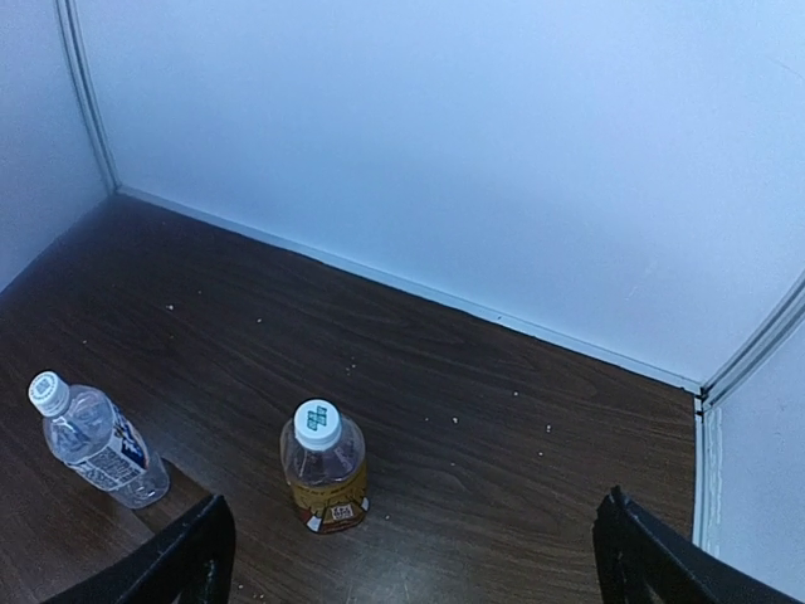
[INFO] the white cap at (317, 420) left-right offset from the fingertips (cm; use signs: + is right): -6.0
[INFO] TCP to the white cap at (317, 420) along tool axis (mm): 143
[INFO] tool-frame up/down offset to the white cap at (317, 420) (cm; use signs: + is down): 8.7
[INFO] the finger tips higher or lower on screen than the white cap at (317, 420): lower
